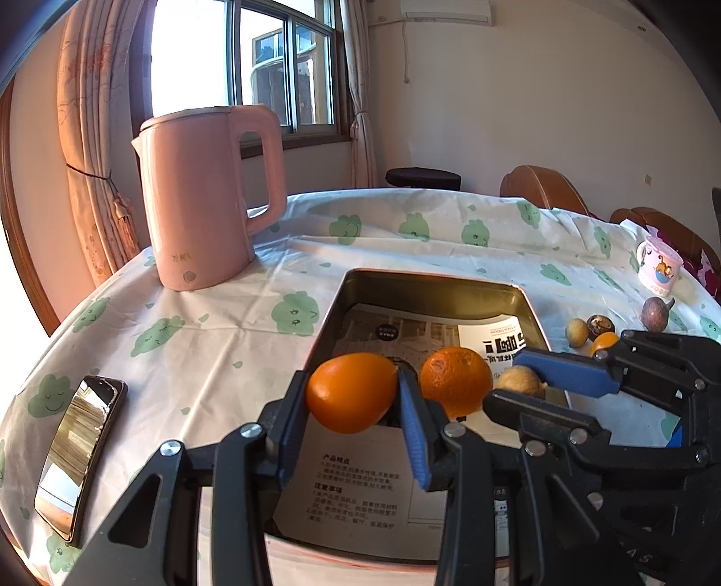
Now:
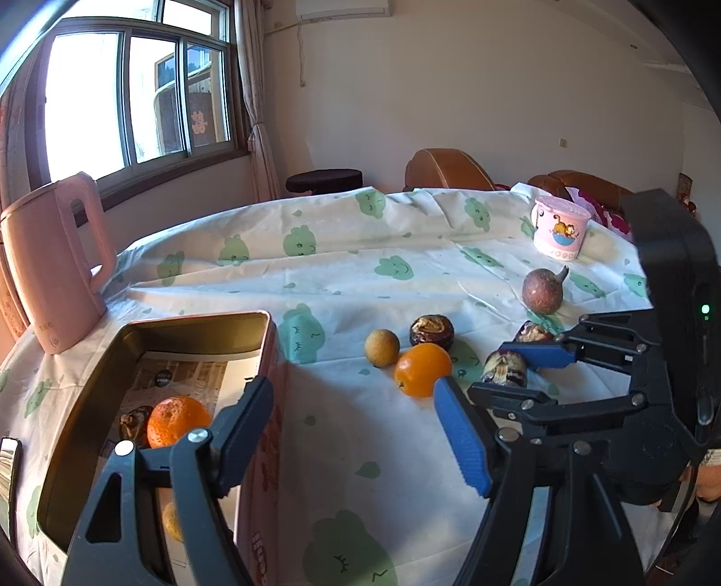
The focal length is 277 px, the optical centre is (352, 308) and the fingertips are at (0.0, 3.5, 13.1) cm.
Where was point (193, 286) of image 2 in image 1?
[380, 251]
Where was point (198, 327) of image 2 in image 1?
[432, 287]
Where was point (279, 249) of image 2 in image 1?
[457, 236]
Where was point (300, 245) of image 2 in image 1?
[476, 236]
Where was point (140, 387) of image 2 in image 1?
[357, 339]
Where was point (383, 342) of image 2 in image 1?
[583, 328]
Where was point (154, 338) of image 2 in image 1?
[373, 290]
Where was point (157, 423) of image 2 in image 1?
[455, 370]
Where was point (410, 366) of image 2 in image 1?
[604, 347]
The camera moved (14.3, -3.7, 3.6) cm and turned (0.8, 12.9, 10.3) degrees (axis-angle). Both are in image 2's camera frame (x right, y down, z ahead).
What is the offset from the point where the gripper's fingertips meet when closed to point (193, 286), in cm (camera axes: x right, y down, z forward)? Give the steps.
In image 1: (380, 251)
Lens distortion: too large to triangulate
Depth by eye ≈ 30.1 cm
Right of the camera ≈ -19.7 cm
Down from the camera ≈ -2.7 cm
From the fingertips = (right, down, depth) - fingertips = (-19.7, -2.7, 30.1) - (0.0, 3.5, 13.1) = (-19.7, -6.2, 17.0) cm
Would closing now pinch that exact spot? no
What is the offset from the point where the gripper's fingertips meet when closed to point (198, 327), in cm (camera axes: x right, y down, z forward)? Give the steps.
In image 1: (432, 287)
Lens distortion: too large to triangulate
Depth by eye ≈ 19.2 cm
Right of the camera ≈ -12.1 cm
Down from the camera ≈ 1.4 cm
From the fingertips = (right, down, depth) - fingertips = (-12.1, 1.4, 19.2) - (0.0, 3.5, 13.1) = (-12.1, -2.1, 6.1) cm
Would closing now pinch that exact spot? no
